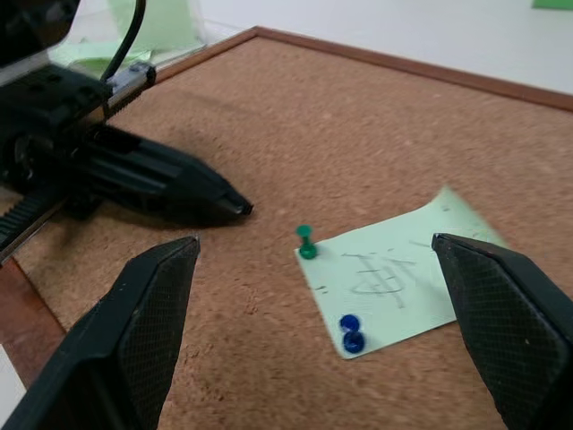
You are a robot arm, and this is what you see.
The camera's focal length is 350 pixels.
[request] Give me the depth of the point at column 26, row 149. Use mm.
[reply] Approximately 140 millimetres.
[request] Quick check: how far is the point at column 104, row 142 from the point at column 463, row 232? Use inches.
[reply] About 6.2 inches, straight-line.
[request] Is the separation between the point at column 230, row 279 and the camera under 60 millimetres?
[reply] no
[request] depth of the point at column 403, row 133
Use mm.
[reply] Roughly 198 millimetres from the viewpoint.
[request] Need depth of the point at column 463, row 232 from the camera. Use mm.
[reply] I'd estimate 144 millimetres.
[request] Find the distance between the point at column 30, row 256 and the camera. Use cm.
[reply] Roughly 15.9 centimetres.
